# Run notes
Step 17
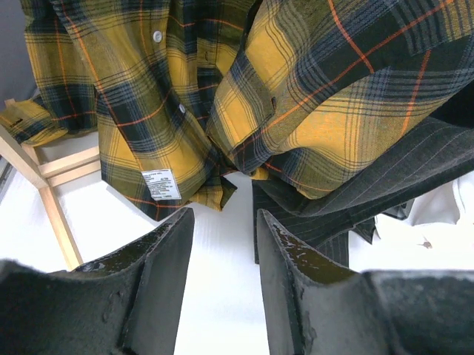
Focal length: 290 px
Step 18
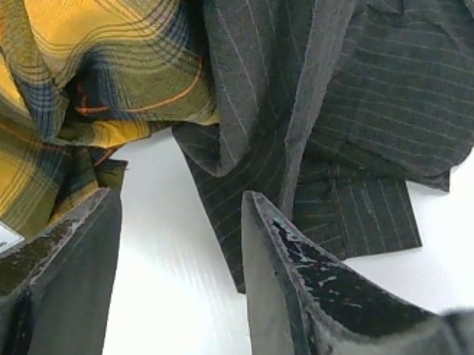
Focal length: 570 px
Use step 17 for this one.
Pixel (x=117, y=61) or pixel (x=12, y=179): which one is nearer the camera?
pixel (x=117, y=61)
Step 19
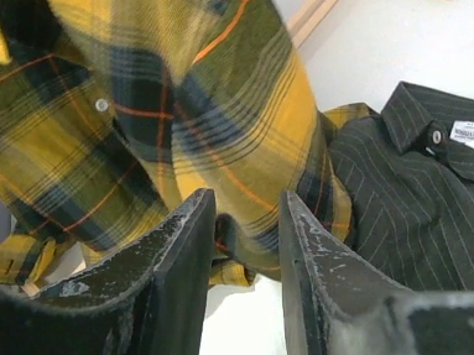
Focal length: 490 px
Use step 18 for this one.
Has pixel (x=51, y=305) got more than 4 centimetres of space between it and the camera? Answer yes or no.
yes
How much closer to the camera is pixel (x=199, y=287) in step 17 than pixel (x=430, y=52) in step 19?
19.5 centimetres
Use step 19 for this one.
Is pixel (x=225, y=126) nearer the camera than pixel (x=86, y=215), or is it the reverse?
pixel (x=225, y=126)
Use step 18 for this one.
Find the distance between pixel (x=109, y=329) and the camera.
39.9 centimetres
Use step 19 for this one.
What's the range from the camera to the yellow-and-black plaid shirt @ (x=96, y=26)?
19.4 centimetres
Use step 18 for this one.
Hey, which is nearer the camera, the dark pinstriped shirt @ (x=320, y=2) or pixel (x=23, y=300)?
pixel (x=23, y=300)
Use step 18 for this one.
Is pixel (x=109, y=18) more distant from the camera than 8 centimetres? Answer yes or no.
yes
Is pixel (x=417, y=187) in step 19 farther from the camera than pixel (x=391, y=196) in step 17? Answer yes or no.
yes
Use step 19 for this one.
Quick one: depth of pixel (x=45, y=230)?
54.3 centimetres
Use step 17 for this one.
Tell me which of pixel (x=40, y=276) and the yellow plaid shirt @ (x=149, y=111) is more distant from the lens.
the yellow plaid shirt @ (x=149, y=111)
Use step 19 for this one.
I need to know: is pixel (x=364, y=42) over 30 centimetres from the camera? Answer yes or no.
yes
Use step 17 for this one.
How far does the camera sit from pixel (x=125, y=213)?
39.1 centimetres
